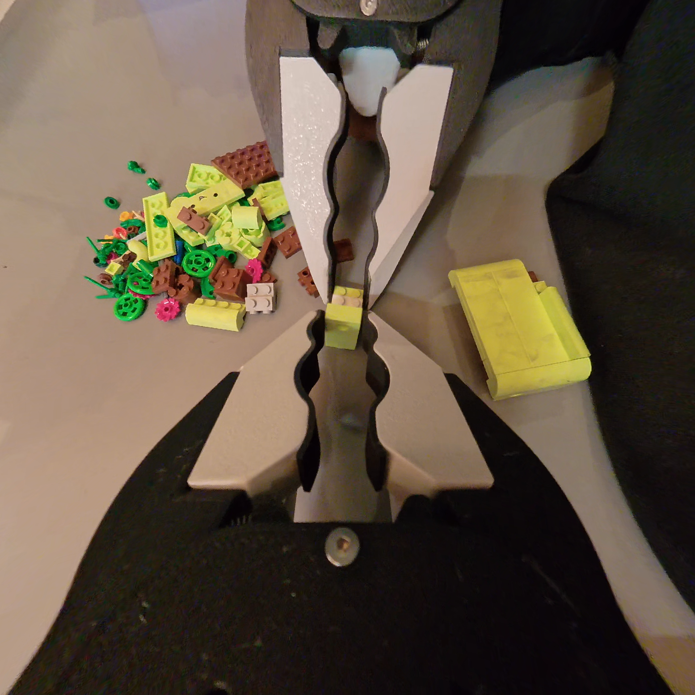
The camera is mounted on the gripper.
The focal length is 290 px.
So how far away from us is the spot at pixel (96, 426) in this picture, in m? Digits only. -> 0.163
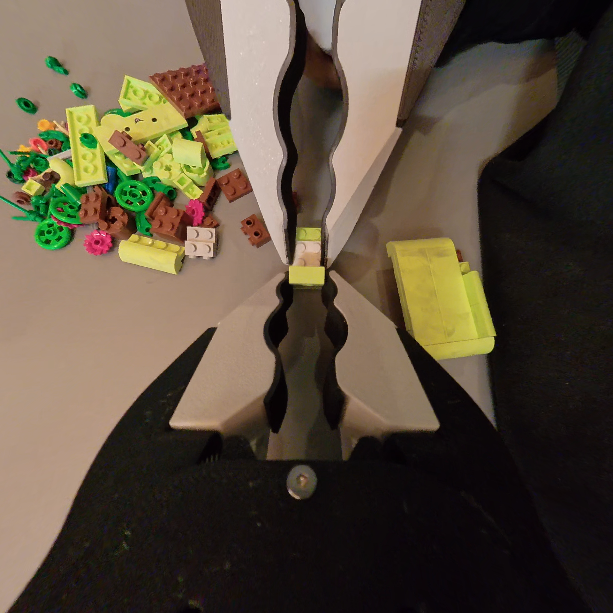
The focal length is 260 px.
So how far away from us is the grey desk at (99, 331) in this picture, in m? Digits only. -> 0.143
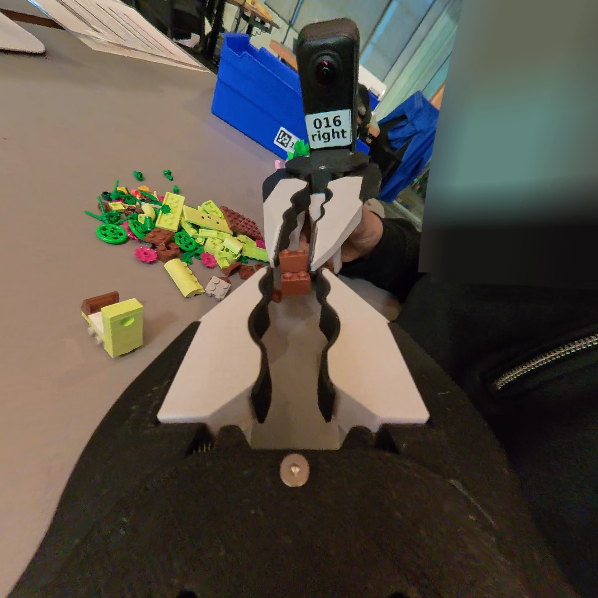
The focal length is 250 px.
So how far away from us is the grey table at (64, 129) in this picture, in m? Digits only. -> 0.228
